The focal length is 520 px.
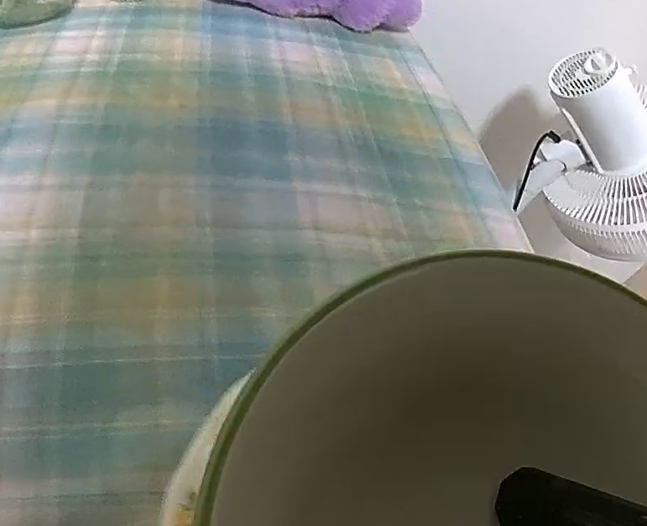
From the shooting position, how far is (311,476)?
8.9 cm

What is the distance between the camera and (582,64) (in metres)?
0.539

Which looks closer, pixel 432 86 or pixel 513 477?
pixel 513 477

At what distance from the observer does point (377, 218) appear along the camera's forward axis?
32.0cm

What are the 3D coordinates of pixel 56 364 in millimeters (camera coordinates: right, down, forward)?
(-119, 38, 205)

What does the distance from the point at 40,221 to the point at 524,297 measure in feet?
0.804

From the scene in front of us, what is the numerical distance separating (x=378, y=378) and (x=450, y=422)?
2.7 cm

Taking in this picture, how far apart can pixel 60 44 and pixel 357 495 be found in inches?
16.57

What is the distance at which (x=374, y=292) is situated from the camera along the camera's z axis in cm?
9.1

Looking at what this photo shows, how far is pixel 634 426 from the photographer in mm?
104

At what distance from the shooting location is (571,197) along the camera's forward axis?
2.049 ft

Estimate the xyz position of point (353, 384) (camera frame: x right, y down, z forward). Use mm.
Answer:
(6, 23, 95)

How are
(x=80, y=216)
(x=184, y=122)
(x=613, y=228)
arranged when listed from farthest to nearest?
(x=613, y=228) > (x=184, y=122) > (x=80, y=216)

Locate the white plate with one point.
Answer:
(181, 512)

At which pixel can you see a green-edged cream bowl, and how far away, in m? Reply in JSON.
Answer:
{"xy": [393, 486], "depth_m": 0.105}

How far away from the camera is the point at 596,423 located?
11.0 cm

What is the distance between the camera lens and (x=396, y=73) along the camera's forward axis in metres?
0.459

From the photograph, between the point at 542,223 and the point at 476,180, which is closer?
the point at 476,180

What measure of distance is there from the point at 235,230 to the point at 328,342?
0.202m
